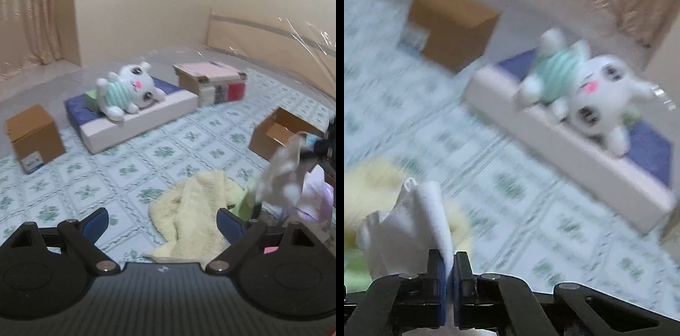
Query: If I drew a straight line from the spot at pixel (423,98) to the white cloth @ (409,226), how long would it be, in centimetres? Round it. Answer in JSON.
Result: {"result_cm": 40}
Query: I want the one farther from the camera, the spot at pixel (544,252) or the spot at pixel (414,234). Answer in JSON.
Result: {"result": "spot at pixel (544,252)"}
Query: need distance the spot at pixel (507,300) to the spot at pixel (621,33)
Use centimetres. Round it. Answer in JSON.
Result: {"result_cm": 193}
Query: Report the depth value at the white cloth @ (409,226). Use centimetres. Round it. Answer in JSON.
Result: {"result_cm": 14}
